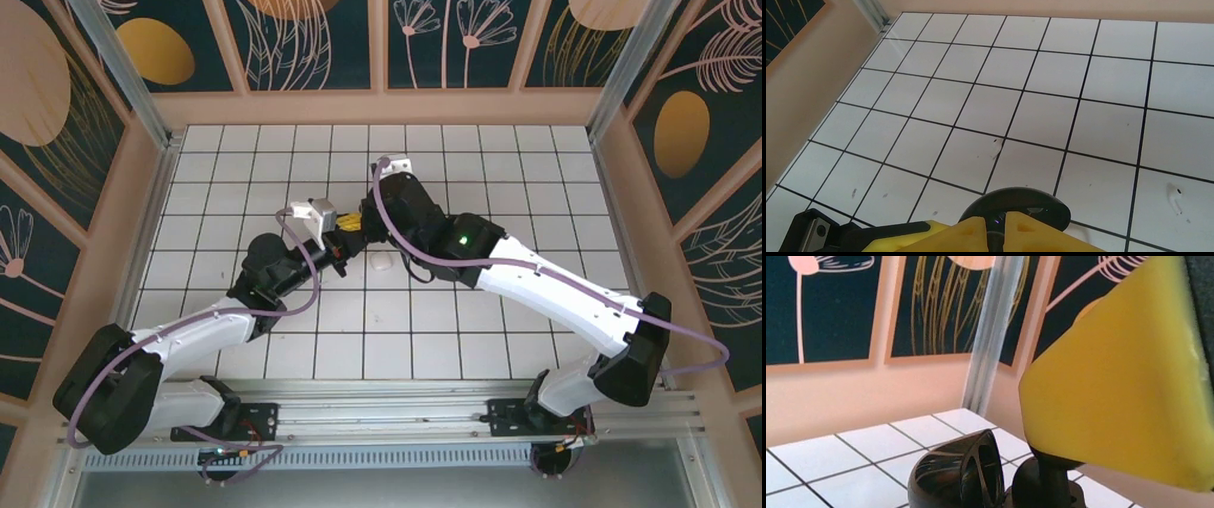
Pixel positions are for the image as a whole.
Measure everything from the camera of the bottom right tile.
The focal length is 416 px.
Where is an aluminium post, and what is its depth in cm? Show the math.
Location: (998, 285)
Endpoints: (986, 286), (1015, 293)
Apparent size = √((1015 − 986)² + (293 − 286)²) = 30 px
Actual size ≈ 5.8 cm
Depth = focal length × actual size / apparent size = 416 × 5.8 / 30 = 80.4 cm
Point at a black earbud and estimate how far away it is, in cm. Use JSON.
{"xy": [1045, 485], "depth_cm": 9.0}
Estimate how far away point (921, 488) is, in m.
0.082
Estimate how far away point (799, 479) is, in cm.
51.6
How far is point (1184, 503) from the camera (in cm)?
71.3
